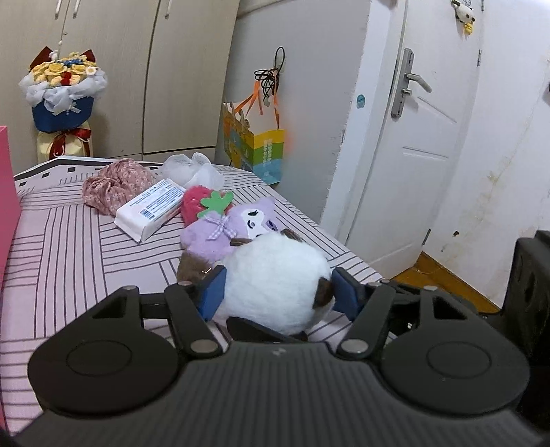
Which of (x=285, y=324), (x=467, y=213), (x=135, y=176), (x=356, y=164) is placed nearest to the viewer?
(x=285, y=324)

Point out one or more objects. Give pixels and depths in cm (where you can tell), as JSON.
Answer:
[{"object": "round white plush toy", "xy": [275, 275], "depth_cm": 14.6}, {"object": "bouquet", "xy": [62, 102]}, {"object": "purple plush", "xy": [220, 237], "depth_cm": 22.5}, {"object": "white tissue pack", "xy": [151, 209], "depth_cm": 24.7}, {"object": "striped table", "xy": [69, 258], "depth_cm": 18.4}, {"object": "white crumpled bag", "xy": [193, 169], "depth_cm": 32.1}]

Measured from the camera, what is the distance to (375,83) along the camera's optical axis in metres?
0.576

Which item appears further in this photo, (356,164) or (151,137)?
(151,137)

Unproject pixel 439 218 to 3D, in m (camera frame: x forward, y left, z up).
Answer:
(1.285, -0.951, -0.039)

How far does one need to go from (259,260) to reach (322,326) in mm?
89

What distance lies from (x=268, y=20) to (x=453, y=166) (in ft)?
3.706

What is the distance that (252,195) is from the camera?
39.2 cm

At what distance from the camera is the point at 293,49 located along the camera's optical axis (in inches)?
27.17

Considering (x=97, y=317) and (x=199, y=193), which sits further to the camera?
(x=199, y=193)

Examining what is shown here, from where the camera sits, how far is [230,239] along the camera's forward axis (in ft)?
0.753

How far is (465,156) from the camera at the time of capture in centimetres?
110.2

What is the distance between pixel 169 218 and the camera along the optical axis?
0.269 meters

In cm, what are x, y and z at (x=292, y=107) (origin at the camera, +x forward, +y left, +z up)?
(72.9, -4.7, 31.4)

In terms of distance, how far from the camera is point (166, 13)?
666mm

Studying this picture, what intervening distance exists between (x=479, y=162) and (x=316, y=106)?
1.057m

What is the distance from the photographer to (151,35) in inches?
26.82

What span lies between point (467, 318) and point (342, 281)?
0.078 meters
